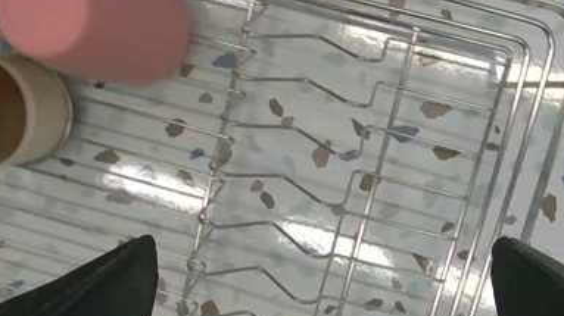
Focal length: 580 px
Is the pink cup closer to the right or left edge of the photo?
left
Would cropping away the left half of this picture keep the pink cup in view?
no
